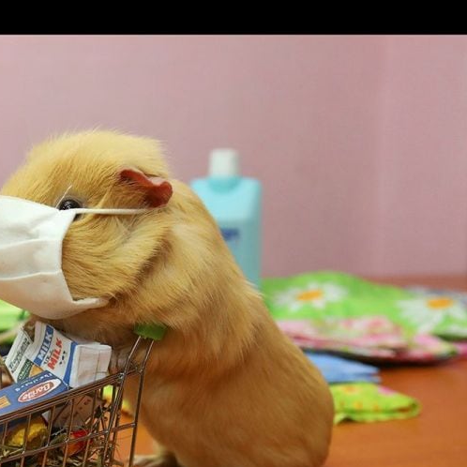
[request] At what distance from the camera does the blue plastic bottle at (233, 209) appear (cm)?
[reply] Approx. 131.6cm.
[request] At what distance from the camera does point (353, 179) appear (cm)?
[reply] Approx. 178.9cm.
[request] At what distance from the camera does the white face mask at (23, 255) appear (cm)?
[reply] Approx. 71.4cm.
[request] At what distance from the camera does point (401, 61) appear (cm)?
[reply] Approx. 173.6cm.
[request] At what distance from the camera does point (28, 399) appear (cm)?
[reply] Approx. 71.0cm.
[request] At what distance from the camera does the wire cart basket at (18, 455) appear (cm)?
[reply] Approx. 70.3cm.
